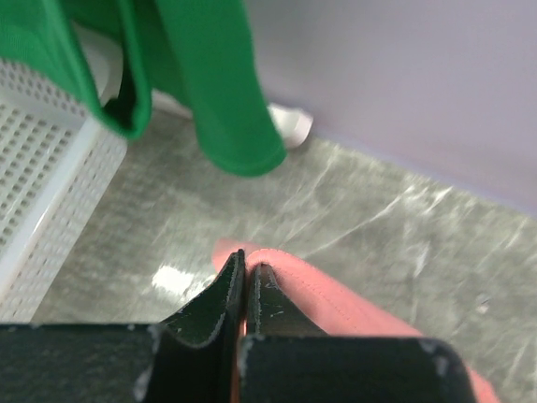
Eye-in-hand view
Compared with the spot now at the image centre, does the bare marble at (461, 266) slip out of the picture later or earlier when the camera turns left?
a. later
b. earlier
b
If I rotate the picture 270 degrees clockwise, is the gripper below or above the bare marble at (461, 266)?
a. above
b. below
b
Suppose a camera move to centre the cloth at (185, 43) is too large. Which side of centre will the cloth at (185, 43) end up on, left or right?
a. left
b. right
b
